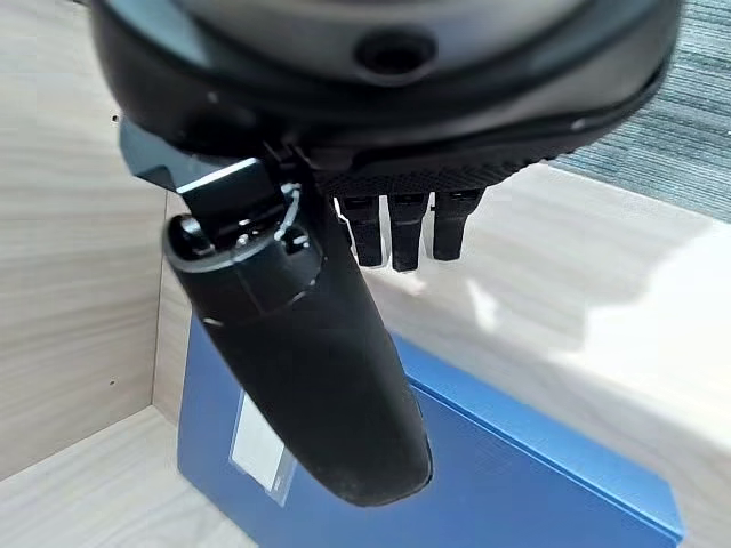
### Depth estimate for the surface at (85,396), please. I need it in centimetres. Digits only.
32.8

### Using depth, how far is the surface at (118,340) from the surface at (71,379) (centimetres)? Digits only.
4.7

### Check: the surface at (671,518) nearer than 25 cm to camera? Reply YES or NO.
YES.

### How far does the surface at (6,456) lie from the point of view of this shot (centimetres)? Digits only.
28.7

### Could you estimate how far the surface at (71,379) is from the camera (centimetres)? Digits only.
30.9

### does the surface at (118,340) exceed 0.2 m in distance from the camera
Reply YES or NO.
YES.

